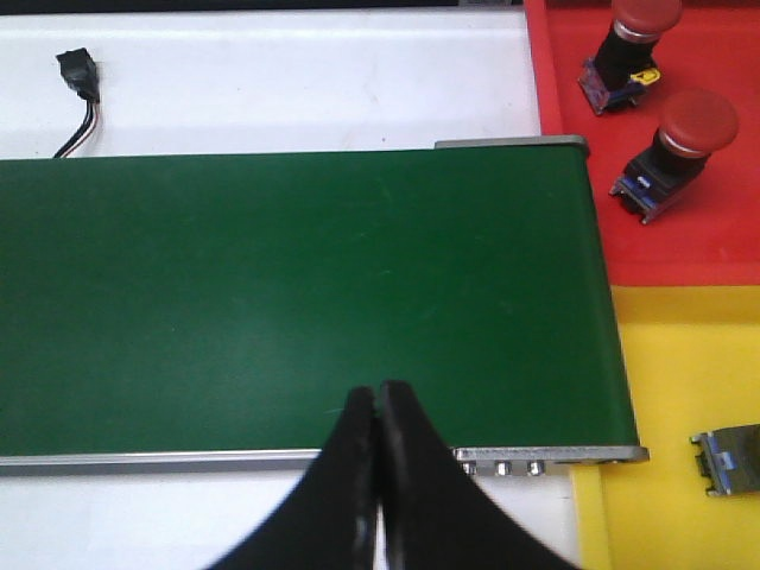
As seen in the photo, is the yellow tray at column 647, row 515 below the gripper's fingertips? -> Yes.
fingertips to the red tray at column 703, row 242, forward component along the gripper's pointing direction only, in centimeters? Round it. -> 24 centimeters.
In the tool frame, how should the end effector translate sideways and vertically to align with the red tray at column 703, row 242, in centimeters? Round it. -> 19 centimeters to the right / 4 centimeters down.
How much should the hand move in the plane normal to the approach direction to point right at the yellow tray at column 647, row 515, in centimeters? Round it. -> 13 centimeters to the right / 14 centimeters down.
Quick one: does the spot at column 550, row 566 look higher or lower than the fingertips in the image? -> Lower.
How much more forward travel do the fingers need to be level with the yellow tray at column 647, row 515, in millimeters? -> 134 millimeters.
